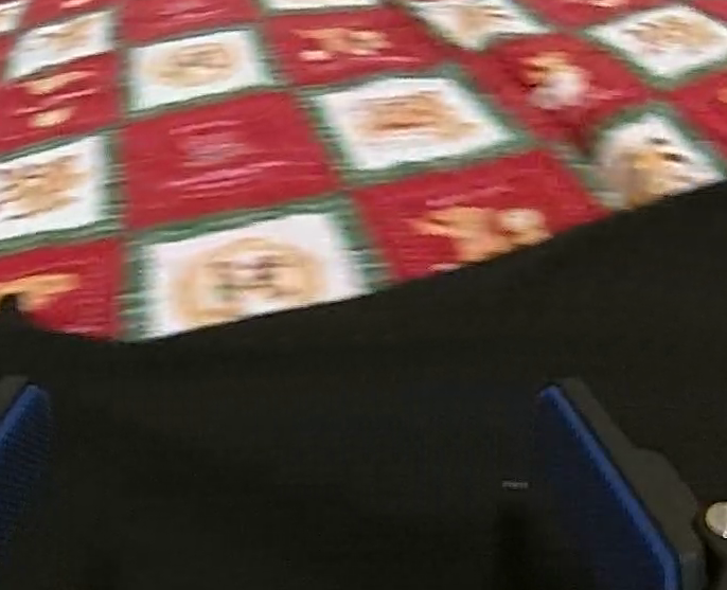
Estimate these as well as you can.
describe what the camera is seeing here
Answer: A plain black cloth lies over a red, white and green checked fabric with festive-looking prints, with two blue-padded gripper fingers in the foreground.
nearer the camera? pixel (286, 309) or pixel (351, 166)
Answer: Pixel (286, 309).
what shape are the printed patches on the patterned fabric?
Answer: roughly square
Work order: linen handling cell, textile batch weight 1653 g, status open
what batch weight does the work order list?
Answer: The work order lists a batch weight of 1653 g.
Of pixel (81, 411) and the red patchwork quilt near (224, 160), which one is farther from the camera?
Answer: The red patchwork quilt near (224, 160).
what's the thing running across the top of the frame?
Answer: It's a red, white and green patchwork-patterned cloth.
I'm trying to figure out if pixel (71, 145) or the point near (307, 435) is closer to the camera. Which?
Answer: The point near (307, 435).
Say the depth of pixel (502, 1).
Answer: 0.380 metres.
